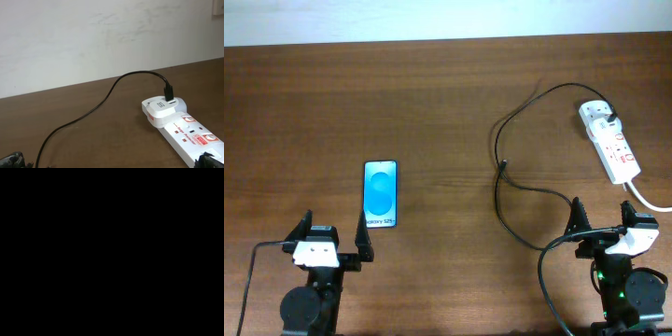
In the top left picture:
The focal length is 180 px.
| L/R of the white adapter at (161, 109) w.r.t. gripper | Right. |
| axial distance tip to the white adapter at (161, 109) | 21.4 cm. |
